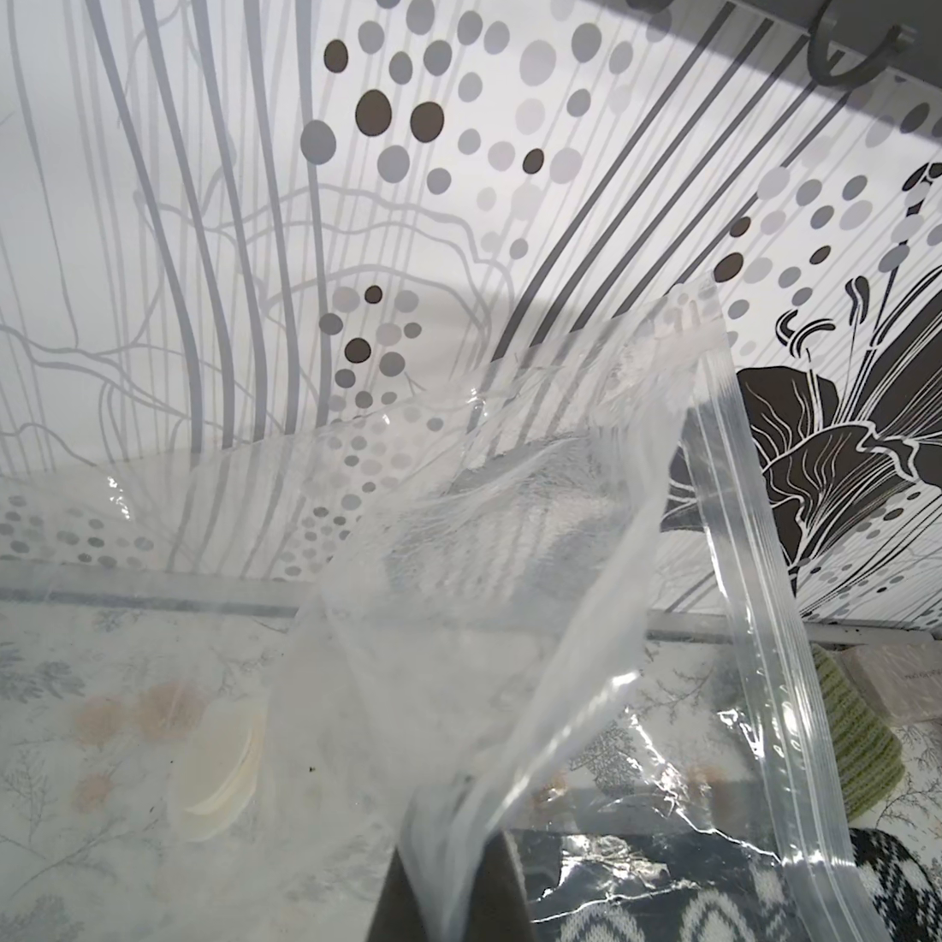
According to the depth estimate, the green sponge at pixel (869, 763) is 45.4 cm from the camera.
